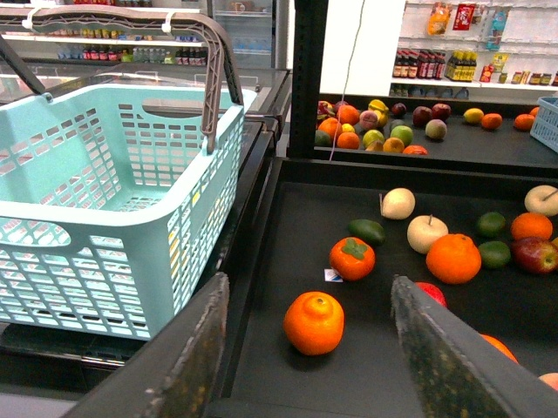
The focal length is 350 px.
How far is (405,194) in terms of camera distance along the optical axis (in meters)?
0.856

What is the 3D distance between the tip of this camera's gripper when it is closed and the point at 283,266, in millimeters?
613

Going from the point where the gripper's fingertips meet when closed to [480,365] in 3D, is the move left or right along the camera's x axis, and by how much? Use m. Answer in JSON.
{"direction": "right", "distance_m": 0.030}

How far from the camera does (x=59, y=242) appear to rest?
296 millimetres

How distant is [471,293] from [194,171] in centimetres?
60.2

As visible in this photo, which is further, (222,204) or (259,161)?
(259,161)

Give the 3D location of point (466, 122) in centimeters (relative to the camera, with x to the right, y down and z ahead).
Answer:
(87.1, -41.8, 160.0)

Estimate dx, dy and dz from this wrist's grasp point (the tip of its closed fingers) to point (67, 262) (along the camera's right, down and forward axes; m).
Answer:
(-0.186, 0.021, 0.189)

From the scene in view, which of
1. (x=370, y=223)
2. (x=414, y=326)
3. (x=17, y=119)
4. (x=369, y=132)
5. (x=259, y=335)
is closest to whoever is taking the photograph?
(x=414, y=326)

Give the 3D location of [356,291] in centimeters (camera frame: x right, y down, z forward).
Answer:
(14.7, 15.0, 65.6)

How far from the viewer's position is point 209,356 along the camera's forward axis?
8.4cm

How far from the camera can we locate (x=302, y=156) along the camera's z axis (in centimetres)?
102.9

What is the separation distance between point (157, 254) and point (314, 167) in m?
0.763

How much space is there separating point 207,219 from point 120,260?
0.149 metres

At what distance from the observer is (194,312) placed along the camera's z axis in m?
0.080

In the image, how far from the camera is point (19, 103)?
16.70 inches

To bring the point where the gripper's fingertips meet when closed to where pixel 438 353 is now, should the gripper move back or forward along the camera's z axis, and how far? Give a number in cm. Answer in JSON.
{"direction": "back", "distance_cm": 2.5}

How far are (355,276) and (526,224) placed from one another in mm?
442

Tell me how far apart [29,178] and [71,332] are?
0.663ft

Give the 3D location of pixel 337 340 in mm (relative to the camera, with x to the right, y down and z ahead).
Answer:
(90, 194, 521)

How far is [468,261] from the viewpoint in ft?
2.116

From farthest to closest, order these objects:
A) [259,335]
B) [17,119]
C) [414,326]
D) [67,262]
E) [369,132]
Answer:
[369,132], [259,335], [17,119], [67,262], [414,326]

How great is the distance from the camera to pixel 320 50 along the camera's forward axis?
2.921ft

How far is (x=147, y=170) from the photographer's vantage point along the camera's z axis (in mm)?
618

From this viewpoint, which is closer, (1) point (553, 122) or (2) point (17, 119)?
(2) point (17, 119)

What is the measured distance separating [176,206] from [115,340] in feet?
0.695

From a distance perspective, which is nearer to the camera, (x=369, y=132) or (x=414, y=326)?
(x=414, y=326)
